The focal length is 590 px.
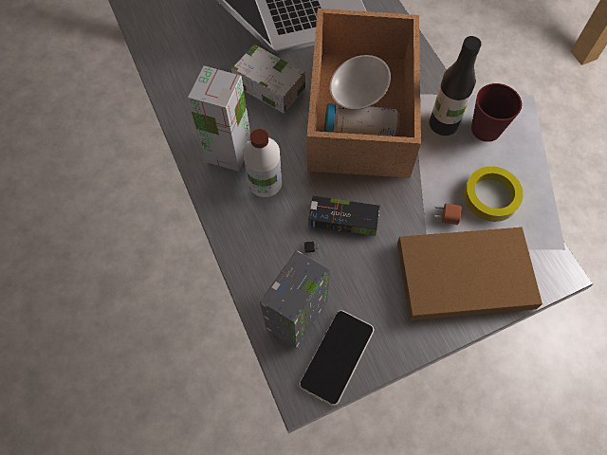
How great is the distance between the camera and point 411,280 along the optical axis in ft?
3.295

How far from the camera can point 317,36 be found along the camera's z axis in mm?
1121

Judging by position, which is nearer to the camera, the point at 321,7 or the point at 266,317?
the point at 266,317

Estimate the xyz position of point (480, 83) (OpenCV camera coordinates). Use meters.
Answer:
(0.730, -0.593, 2.387)

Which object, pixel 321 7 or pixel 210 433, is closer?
pixel 321 7

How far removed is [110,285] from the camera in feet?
6.657

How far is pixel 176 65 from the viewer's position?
1244 mm

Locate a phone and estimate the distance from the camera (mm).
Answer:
[336, 357], 972 mm

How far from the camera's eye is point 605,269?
2036 mm

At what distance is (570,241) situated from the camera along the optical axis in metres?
2.084

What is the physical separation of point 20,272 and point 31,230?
15.7cm

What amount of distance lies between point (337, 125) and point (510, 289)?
430 millimetres

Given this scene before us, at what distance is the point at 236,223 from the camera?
42.83 inches

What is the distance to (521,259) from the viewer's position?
3.343 feet

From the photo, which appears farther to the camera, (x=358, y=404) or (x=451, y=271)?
(x=358, y=404)

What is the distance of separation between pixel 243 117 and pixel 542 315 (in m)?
1.389

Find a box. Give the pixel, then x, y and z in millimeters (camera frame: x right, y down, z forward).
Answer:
(343, 215), at (73, -22, 1061)

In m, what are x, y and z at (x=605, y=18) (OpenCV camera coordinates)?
(1.164, -0.807, 2.205)

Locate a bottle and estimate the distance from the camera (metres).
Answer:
(263,164), 1.010 metres

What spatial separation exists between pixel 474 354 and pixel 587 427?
407 millimetres
